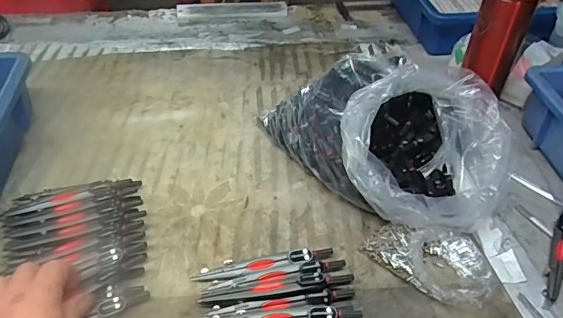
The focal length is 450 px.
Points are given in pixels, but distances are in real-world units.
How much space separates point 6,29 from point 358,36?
0.603 meters

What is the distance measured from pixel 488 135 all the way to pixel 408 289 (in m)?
0.201

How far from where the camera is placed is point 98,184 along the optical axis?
47.1 cm

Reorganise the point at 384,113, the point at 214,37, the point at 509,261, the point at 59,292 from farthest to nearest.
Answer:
the point at 214,37
the point at 384,113
the point at 509,261
the point at 59,292

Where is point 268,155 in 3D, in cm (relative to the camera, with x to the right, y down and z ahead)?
(-1.6, -0.4, 55.0)

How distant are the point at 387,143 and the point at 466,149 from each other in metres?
0.086

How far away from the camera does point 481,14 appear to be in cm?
55.7

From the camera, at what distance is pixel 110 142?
559mm

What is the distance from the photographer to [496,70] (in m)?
0.585

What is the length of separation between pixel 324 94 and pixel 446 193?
6.76 inches

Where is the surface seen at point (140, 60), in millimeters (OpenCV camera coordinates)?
(-218, -151, 688)

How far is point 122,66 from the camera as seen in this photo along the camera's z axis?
0.679m

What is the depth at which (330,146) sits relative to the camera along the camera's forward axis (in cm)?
47.4

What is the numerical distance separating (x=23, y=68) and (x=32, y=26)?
279mm

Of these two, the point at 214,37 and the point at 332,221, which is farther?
the point at 214,37

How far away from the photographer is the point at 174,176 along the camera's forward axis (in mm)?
517

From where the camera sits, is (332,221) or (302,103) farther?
(302,103)

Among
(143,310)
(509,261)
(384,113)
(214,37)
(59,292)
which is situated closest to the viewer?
(59,292)

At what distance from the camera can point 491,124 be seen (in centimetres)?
49.5

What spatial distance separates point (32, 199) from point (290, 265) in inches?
11.10

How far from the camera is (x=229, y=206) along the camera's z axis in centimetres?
48.9

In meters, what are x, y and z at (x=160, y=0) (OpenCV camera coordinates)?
(-0.671, -0.878, 2.484)

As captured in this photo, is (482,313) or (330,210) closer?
(482,313)
